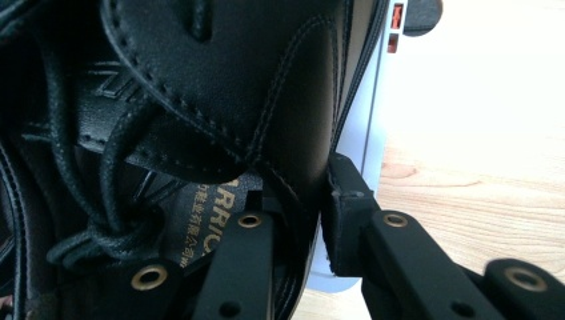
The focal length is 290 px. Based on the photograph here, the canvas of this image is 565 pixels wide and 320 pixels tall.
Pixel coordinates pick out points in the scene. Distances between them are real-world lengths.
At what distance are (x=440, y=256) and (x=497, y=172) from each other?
0.307 metres

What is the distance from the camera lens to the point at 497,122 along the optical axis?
0.292 m

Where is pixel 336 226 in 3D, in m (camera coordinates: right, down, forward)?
(0.015, 0.018, 0.081)

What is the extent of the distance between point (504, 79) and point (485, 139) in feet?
0.200

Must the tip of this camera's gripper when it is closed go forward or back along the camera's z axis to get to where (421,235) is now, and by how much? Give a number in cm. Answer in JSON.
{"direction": "back", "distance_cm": 4.5}

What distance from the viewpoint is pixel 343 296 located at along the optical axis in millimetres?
360

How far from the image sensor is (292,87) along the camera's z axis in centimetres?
6.9

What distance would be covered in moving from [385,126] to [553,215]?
265 millimetres

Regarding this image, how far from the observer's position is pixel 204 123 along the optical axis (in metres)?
0.058

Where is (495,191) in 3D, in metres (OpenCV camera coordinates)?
(0.225, 0.032, 0.302)

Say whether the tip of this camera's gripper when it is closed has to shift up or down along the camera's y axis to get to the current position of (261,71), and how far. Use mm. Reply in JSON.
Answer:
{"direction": "up", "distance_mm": 28}

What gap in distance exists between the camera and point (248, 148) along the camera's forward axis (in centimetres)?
6.4

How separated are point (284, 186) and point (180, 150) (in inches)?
1.05

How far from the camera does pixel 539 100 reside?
28.1cm

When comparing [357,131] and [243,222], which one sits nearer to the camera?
[243,222]

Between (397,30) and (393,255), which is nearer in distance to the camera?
(393,255)

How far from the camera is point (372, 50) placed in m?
0.150

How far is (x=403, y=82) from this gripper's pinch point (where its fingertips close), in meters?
0.248

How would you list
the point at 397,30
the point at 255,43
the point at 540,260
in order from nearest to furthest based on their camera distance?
the point at 255,43, the point at 397,30, the point at 540,260

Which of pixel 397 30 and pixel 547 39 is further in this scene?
pixel 547 39

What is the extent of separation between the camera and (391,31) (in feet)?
0.497

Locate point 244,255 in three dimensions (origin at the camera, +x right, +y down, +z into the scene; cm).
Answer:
(-0.8, 2.1, 6.3)

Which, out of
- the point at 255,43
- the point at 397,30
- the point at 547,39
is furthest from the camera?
the point at 547,39

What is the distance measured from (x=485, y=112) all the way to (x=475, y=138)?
0.089ft

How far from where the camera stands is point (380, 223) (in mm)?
72

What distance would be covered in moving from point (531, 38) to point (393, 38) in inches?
8.80

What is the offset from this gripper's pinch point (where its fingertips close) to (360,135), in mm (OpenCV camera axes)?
(36, -23, 52)
